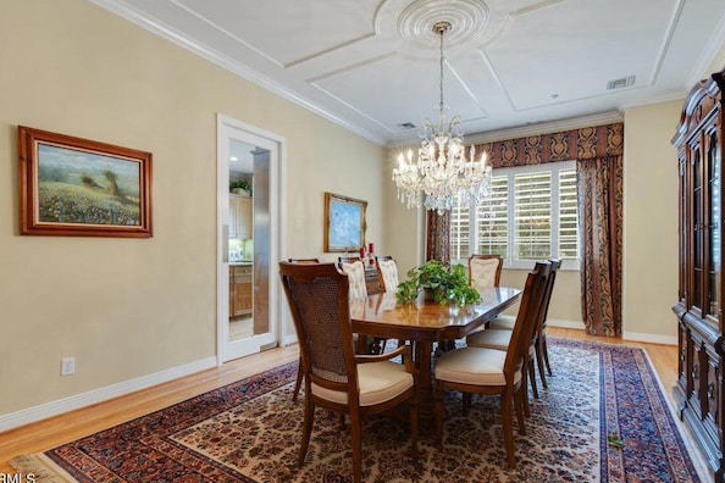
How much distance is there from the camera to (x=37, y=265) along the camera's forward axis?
2487 millimetres

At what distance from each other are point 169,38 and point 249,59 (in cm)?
73

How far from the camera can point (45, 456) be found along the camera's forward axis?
2.06 m

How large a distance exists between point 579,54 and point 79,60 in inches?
164

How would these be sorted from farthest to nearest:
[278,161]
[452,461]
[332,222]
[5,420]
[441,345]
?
[332,222], [278,161], [441,345], [5,420], [452,461]

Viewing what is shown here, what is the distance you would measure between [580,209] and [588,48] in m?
2.37

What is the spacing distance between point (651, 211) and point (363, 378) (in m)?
4.52

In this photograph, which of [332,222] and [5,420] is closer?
[5,420]

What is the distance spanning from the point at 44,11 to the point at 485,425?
3983mm

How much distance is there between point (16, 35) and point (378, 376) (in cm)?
307

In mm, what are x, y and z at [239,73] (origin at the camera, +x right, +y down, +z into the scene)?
(-1262, -1733, 3862)

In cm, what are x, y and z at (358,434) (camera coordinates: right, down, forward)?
(-2, 92, 176)

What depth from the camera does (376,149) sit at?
6354mm

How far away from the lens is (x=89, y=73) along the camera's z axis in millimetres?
2738

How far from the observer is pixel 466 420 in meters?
2.45

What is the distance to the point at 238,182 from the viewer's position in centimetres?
471

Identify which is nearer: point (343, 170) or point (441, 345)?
point (441, 345)

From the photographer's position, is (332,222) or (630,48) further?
(332,222)

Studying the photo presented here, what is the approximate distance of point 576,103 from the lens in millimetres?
4625

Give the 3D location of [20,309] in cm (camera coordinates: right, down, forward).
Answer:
(-217, 43, 241)

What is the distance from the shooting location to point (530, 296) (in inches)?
80.3

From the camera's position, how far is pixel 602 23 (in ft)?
9.77

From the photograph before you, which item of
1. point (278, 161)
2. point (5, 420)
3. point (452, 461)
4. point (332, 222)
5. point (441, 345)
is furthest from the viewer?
point (332, 222)
